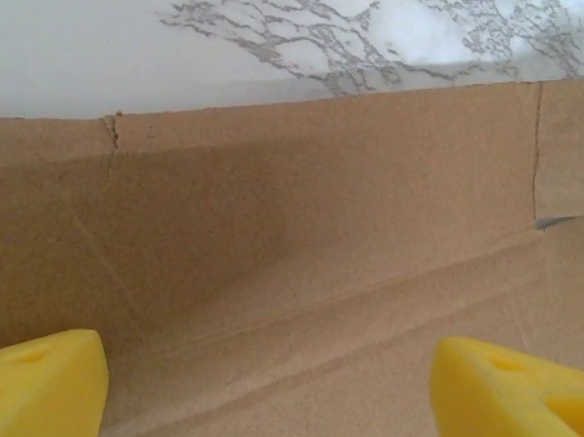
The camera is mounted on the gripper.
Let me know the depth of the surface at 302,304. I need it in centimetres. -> 12.1 centimetres
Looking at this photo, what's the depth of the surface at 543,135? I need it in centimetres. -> 16.6 centimetres
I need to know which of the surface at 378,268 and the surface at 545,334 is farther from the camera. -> the surface at 545,334
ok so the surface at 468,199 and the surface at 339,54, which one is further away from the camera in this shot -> the surface at 468,199
